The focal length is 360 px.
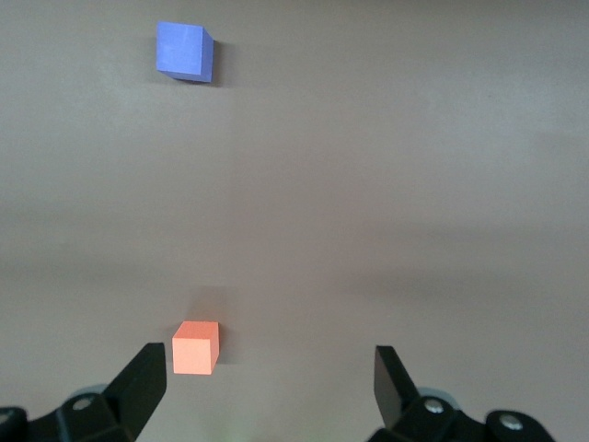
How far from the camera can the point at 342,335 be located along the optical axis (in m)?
0.620

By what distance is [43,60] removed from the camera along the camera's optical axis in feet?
1.707

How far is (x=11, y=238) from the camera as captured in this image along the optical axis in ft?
1.901

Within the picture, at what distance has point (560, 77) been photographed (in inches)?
20.83

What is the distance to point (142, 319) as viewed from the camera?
612mm

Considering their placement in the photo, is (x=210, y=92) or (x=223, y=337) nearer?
(x=210, y=92)

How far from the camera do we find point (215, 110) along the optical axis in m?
0.538

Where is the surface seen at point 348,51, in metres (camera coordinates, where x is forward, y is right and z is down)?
(0.520, 0.076, -0.251)

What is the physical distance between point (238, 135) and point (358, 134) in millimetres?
184

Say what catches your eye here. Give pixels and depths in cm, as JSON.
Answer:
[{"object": "orange block", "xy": [195, 347], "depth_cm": 56.1}, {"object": "purple block", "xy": [186, 51], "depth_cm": 46.3}]

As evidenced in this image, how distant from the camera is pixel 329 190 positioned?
56.5 cm

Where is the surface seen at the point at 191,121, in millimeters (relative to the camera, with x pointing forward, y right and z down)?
(541, -160, -154)

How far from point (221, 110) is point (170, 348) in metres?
0.415

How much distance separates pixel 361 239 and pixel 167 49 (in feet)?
1.289

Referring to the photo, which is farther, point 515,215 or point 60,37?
point 515,215

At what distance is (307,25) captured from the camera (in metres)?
0.512

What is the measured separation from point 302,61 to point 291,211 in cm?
22.6

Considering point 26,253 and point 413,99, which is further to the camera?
point 26,253
